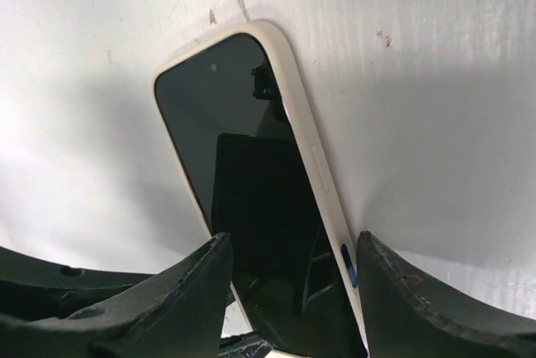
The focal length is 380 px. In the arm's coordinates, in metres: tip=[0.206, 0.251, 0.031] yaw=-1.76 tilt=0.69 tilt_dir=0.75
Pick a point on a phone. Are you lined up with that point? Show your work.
Phone: pixel (229, 93)
Going straight down, the gripper lands at: (299, 236)
Gap right in the picture ~ -0.032 m
Gap up in the picture ~ 0.053 m
Picture right, in the arm's axes = (cos(yaw), sin(yaw)) = (cos(-1.76), sin(-1.76)) = (-0.188, -0.982)
Picture up, in the arm's axes = (-sin(yaw), cos(yaw)) = (0.982, -0.188)
Move = gap right * picture right + gap up * picture up = -0.032 * (-0.188, -0.982) + 0.053 * (0.982, -0.188) = (0.058, 0.021) m
Target = tip + move = (0.206, 0.251) + (0.058, 0.021) = (0.264, 0.272) m
Length of the move = sqrt(0.058**2 + 0.021**2) = 0.062 m
Lined up (within 0.02 m)? 0.062 >= 0.02, so no
